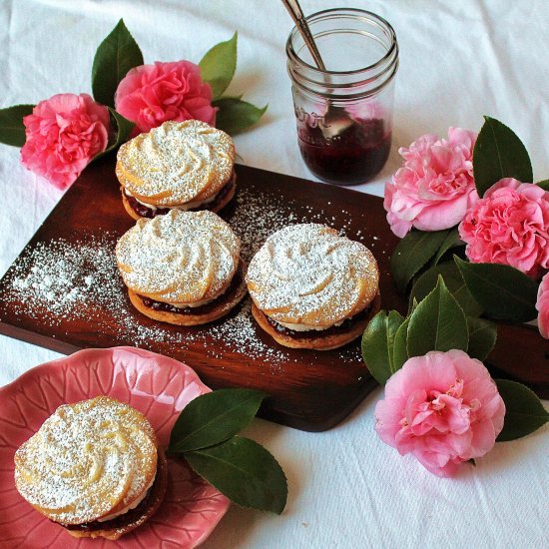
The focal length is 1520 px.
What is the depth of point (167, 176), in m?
1.126
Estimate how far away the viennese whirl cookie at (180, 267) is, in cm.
107.3
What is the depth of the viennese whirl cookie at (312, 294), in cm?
105.0
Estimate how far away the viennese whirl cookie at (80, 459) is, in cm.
96.2
